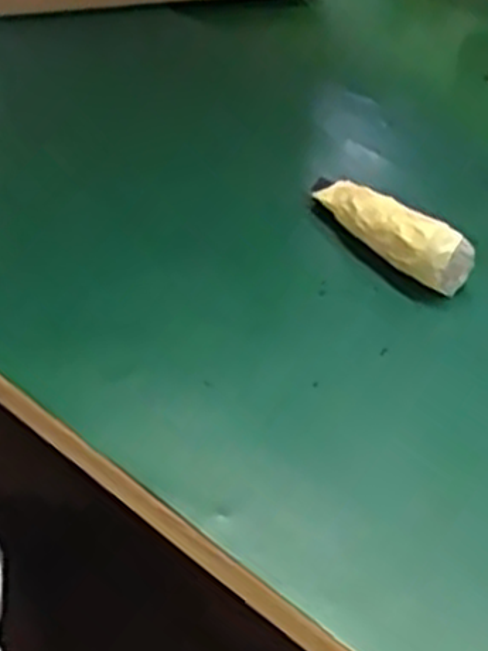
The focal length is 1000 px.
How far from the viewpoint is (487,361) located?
1.366 ft

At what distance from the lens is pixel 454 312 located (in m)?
0.434

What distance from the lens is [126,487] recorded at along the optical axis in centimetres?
35.9

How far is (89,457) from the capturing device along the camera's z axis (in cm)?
37.1

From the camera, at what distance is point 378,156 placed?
0.572 metres

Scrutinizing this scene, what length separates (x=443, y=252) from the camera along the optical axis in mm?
427
